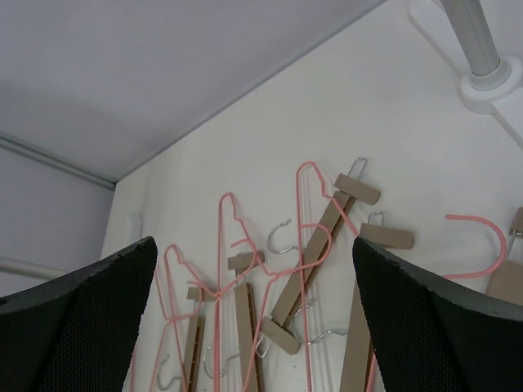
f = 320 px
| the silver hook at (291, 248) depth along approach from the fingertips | 157 mm |
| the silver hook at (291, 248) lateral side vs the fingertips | right |
